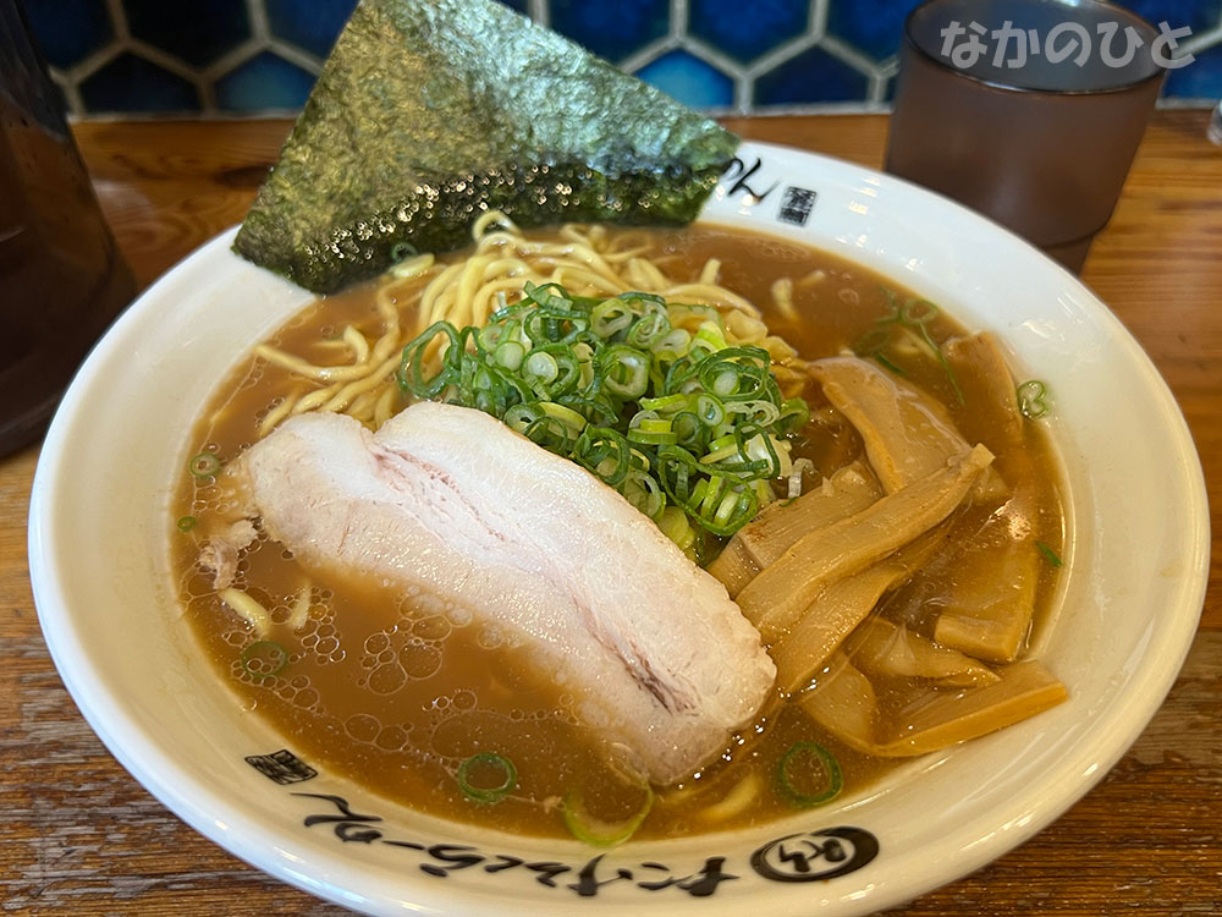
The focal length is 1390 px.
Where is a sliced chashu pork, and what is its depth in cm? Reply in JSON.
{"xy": [522, 567], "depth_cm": 25.2}
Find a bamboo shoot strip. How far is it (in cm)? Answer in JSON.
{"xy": [931, 709], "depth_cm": 23.3}
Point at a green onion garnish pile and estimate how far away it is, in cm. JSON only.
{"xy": [626, 401], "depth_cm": 27.8}
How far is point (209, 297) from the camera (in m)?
0.303
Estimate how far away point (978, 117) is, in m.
0.320
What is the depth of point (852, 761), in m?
0.230
